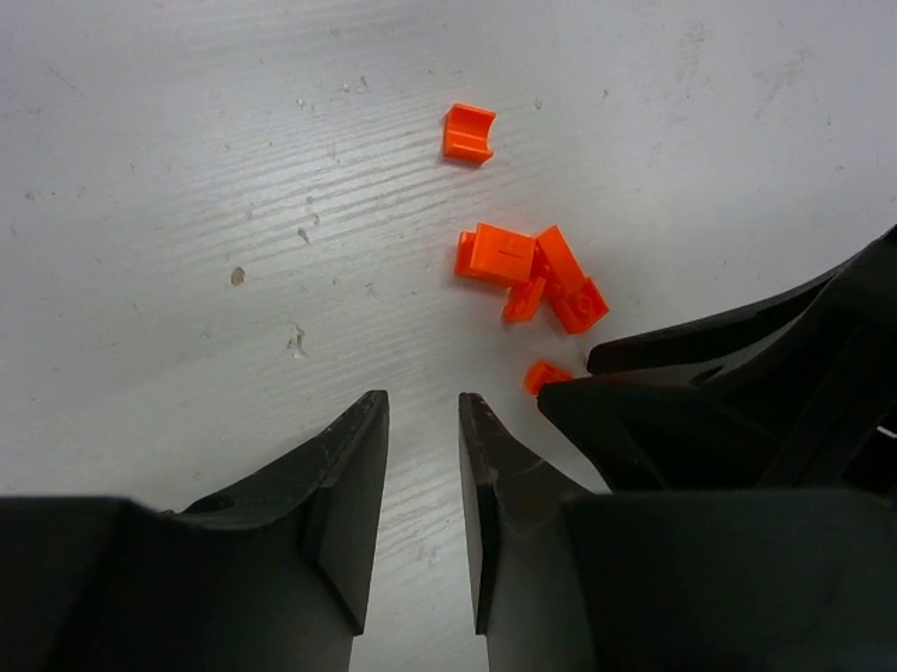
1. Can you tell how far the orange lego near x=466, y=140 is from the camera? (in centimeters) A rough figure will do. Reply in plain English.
From where the picture was taken, the orange lego near x=466, y=140 is about 19 centimeters away.
